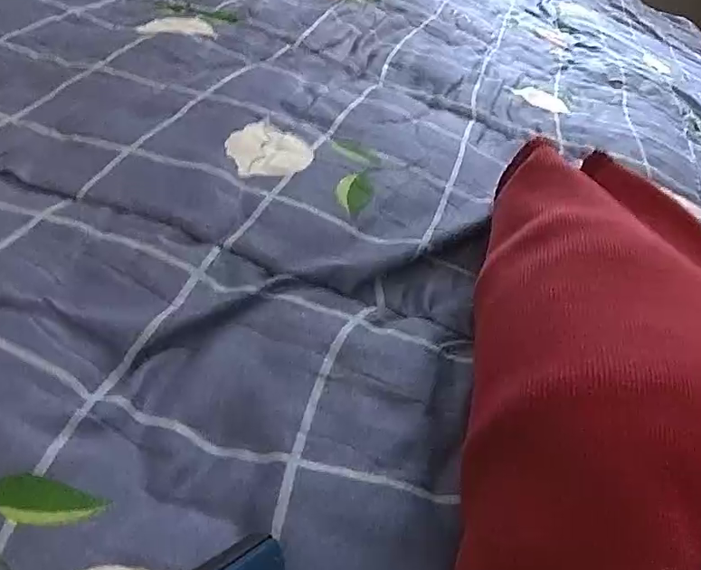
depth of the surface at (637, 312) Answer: ~0.173 m
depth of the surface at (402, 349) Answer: ~0.245 m
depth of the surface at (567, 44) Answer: ~0.725 m
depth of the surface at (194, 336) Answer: ~0.223 m
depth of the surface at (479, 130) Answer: ~0.428 m
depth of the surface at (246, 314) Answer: ~0.238 m
